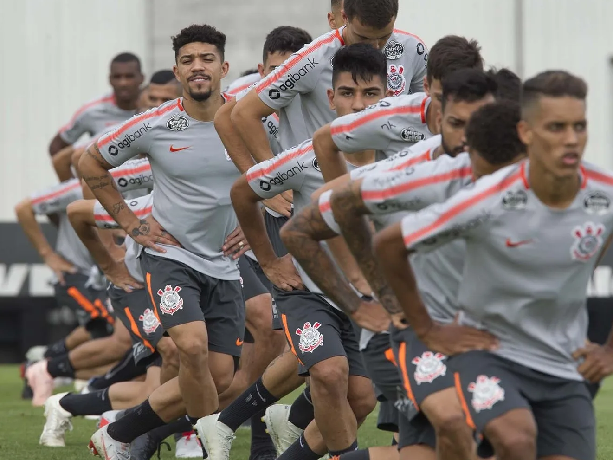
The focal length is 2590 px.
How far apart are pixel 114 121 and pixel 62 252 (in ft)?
4.56

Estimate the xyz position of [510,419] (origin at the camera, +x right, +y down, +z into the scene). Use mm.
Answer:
(654, 609, 8301)

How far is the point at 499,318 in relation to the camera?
875 centimetres

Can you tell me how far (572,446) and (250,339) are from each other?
867 centimetres

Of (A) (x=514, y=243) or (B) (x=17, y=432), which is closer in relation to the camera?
(A) (x=514, y=243)

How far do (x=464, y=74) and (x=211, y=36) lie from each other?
17.4ft

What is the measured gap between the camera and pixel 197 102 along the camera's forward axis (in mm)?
14520

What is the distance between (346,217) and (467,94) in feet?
2.08

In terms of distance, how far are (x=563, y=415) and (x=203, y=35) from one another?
6.20 meters

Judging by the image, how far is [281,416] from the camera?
44.5ft

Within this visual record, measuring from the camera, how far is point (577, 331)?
352 inches

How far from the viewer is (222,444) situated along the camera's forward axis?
43.6ft

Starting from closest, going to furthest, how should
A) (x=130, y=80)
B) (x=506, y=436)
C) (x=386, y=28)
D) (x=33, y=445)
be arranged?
(x=506, y=436) < (x=386, y=28) < (x=33, y=445) < (x=130, y=80)

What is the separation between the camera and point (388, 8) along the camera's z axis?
42.4 feet

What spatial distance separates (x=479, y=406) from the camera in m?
8.46

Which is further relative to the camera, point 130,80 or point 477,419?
point 130,80

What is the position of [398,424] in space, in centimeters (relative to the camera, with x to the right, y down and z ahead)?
(36, 76, 1003)

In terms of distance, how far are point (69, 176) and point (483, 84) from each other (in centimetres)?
1702

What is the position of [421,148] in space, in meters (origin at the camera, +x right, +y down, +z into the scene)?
(0.43, -0.30, 9.67)

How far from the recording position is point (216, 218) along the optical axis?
571 inches

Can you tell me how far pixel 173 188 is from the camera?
570 inches

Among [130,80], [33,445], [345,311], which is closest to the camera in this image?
[345,311]

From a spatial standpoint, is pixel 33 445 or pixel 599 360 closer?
pixel 599 360
